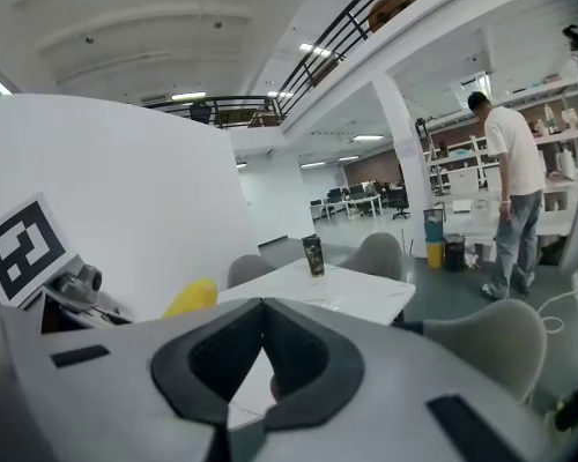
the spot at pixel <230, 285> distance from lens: 112 cm.
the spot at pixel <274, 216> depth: 462 cm.
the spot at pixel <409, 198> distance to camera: 192 cm.
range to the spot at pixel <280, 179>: 465 cm.
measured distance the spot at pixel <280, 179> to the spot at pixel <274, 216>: 104 cm.
